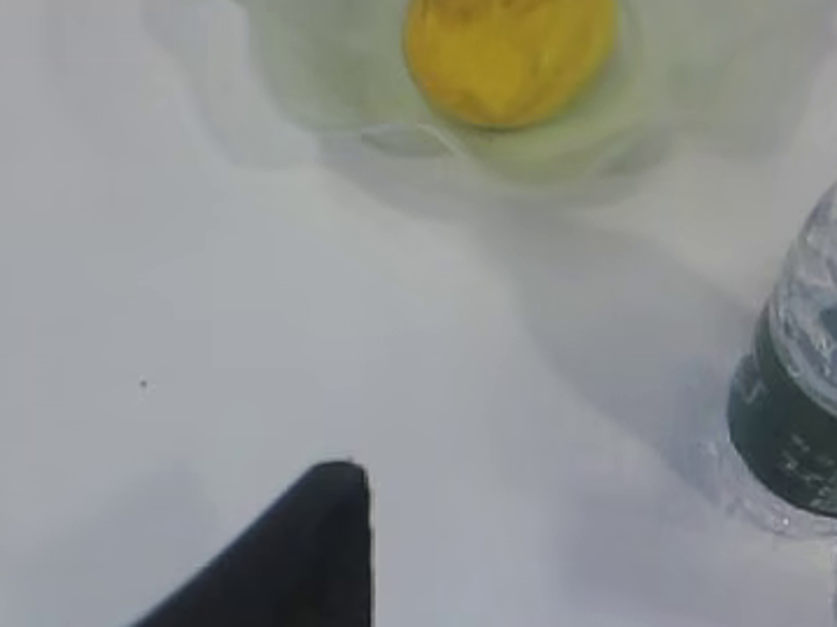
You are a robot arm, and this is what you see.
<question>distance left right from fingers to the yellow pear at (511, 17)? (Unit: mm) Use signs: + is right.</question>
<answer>-28</answer>
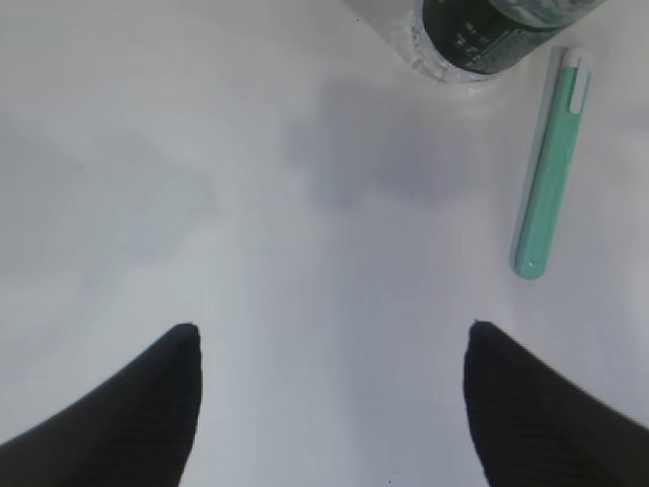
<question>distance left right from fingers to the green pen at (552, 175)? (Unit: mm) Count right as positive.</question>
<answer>118</answer>
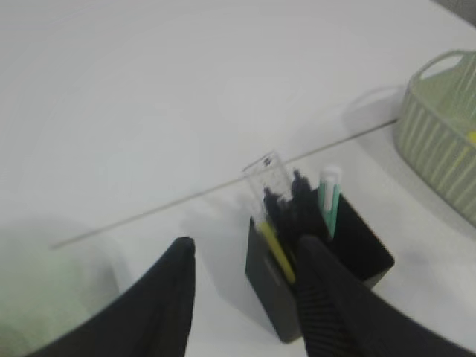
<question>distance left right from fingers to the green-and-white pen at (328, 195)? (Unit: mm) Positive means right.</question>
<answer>62</answer>
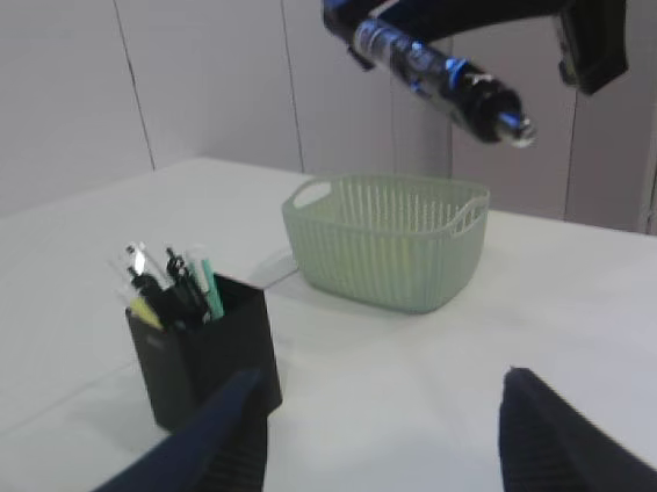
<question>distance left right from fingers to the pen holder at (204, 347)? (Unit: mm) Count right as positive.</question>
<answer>-117</answer>
